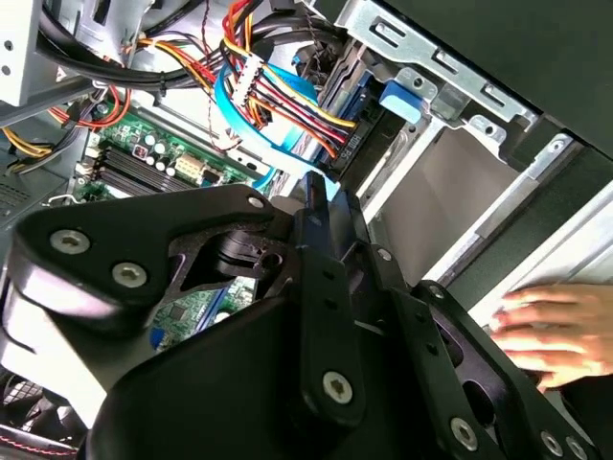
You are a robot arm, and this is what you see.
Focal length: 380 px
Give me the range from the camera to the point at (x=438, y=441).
around 2.5 inches
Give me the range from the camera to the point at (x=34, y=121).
around 12.5 inches
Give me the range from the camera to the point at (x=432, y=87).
around 5.7 inches
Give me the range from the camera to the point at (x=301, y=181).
around 6.8 inches
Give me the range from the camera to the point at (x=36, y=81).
around 8.5 inches
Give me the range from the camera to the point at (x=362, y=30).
around 5.1 inches
